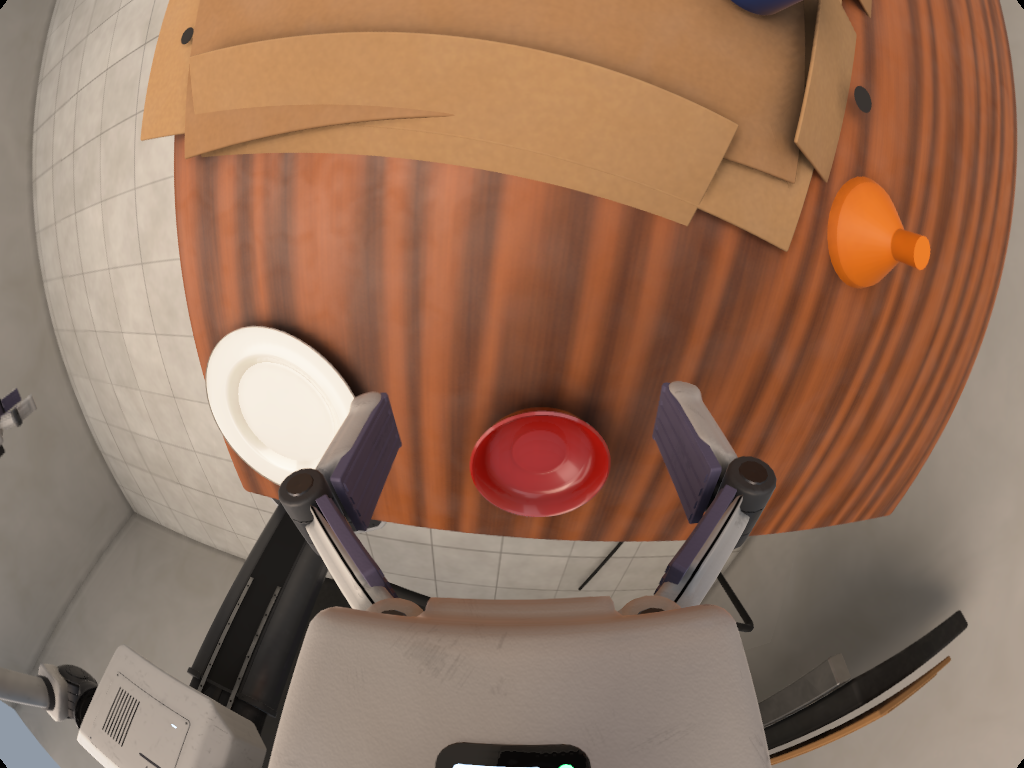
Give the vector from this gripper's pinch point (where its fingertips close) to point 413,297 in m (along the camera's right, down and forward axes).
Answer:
(-0.074, -0.072, 0.122)

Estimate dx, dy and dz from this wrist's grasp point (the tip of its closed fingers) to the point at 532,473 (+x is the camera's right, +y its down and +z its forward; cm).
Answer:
(1.3, 6.6, 18.6)

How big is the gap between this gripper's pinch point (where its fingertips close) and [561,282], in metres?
0.142

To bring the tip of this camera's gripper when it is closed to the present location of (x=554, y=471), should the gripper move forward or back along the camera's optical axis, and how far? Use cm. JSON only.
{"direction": "forward", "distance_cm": 18.4}

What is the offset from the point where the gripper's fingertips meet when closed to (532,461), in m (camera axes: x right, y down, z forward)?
(0.013, 0.054, 0.180)

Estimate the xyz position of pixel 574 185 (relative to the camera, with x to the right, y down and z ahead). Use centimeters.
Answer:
(4.0, -12.5, 21.7)

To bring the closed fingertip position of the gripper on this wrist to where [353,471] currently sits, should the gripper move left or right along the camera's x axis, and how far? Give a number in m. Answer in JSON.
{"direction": "left", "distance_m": 0.050}

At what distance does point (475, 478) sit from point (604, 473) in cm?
10.2

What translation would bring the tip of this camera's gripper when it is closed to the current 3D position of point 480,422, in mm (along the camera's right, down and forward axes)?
(-30, 20, 171)

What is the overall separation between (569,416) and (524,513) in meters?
0.106

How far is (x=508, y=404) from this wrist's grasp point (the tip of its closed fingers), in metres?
0.162

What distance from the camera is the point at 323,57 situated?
152 millimetres

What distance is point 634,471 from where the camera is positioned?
1.080 ft

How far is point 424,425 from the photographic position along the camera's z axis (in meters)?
0.311

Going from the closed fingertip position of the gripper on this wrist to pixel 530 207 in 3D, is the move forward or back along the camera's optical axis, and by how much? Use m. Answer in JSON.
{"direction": "forward", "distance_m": 0.091}

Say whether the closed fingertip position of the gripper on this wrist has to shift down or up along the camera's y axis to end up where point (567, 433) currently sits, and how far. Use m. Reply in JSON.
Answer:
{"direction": "down", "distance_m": 0.028}

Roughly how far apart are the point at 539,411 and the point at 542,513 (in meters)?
0.106

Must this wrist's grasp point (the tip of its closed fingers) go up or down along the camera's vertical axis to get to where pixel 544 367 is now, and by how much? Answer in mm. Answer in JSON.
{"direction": "up", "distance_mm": 23}

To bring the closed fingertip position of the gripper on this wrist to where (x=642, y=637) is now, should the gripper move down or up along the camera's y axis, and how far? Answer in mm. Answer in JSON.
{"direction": "down", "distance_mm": 26}

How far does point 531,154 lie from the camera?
0.204 meters
